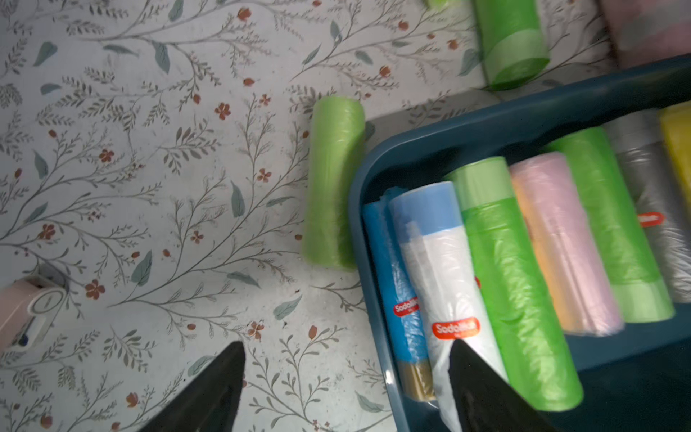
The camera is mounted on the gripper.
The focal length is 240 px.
Sweeping across the picture rightward, which of the blue roll seen at (399, 299) or the pink roll seen at (569, 261) gets touched first? Answer: the blue roll
After turning this image a quarter turn clockwise, is the blue roll seen at (399, 299) below or above the pink roll seen at (569, 261)? Answer: above
